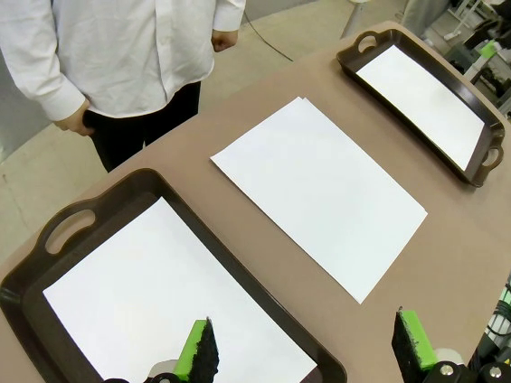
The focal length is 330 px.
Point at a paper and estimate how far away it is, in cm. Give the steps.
Position in the image: (302, 171)
Edge pixels: (256, 126), (395, 259)
Size in pixels = sqrt((395 - 256)**2 + (259 - 126)**2) = 192 px
True size ~ 30.0 cm
Depth = focal length * true size / size in pixels = 330 * 30.0 / 192 = 51.6 cm
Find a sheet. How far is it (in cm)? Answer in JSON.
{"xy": [399, 79], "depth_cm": 65.1}
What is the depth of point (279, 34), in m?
1.973
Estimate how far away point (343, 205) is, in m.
0.492
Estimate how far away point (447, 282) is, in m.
0.489
